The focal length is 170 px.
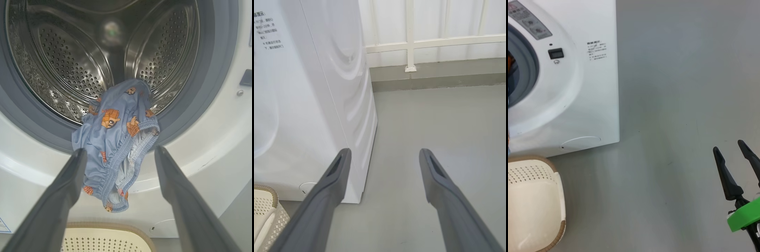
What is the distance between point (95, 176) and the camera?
0.27 metres

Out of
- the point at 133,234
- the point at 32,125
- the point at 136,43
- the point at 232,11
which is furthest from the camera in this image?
the point at 136,43

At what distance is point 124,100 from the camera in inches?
13.08

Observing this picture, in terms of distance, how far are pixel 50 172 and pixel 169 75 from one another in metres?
0.45

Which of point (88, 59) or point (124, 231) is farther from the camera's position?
point (88, 59)

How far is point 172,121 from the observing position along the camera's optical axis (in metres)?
0.27

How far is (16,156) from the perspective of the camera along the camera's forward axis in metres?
0.29

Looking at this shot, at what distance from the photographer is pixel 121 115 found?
29.4 centimetres

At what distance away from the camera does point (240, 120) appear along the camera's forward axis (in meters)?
0.26

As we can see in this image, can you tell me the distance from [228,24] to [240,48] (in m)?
0.04

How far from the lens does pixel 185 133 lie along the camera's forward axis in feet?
0.91

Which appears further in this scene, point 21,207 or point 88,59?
point 88,59

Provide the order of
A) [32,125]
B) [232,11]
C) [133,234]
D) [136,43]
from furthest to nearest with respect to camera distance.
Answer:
[136,43] > [133,234] > [32,125] > [232,11]

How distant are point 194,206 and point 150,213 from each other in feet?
1.15

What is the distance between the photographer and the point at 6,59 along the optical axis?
244 mm

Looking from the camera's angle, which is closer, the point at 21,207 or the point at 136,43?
the point at 21,207

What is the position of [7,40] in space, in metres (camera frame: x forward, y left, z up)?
(0.243, 0.178, 0.129)

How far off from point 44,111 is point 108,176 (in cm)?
16.5

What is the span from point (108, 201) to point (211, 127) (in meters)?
0.20

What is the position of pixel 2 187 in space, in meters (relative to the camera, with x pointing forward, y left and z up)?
(0.306, 0.227, -0.114)

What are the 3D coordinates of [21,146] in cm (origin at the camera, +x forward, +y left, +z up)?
(27.7, 17.2, -3.4)

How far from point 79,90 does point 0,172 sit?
35.1 centimetres

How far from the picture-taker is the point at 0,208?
0.34m
